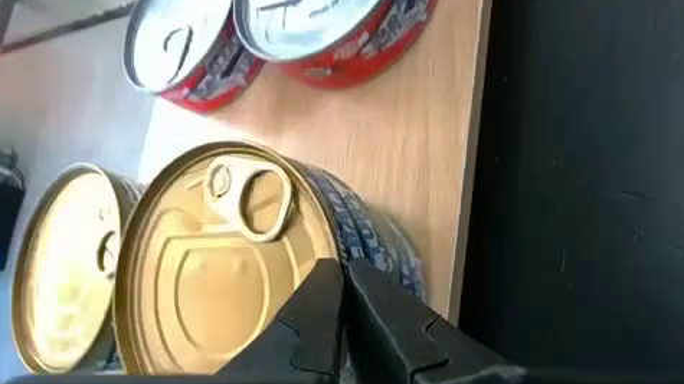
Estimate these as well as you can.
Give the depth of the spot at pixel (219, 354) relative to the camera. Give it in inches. 4.9 in.
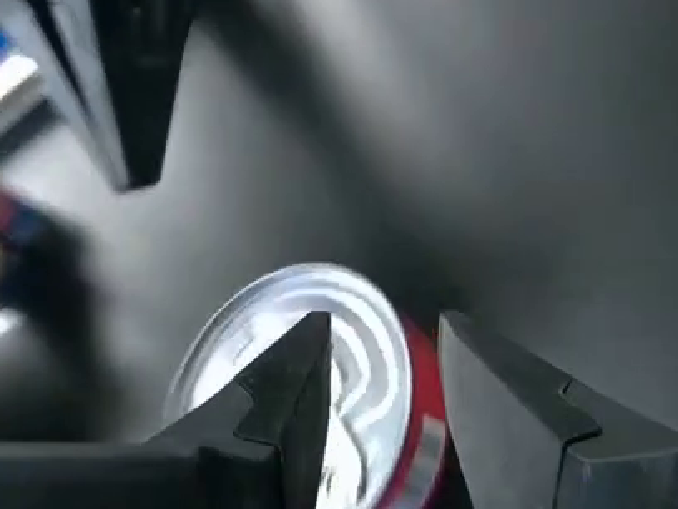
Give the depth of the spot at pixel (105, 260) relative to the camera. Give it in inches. 12.1 in.
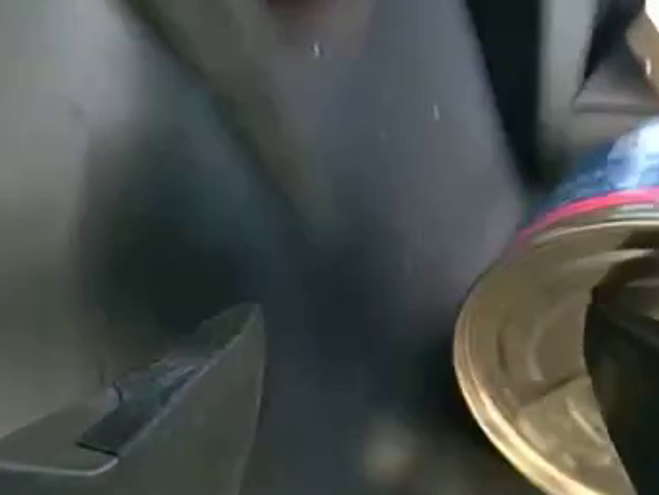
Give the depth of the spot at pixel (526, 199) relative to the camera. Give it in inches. 7.3 in.
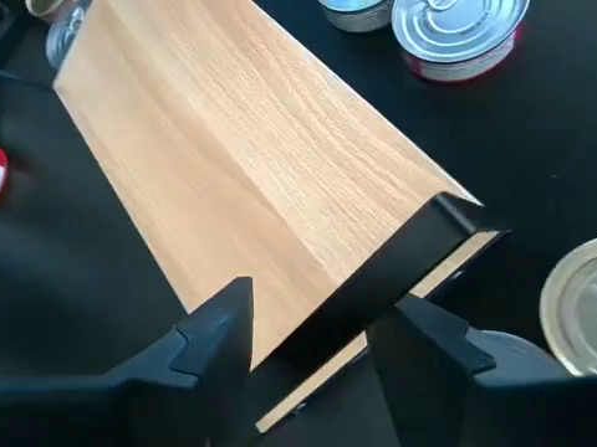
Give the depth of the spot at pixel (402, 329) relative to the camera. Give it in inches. 3.2 in.
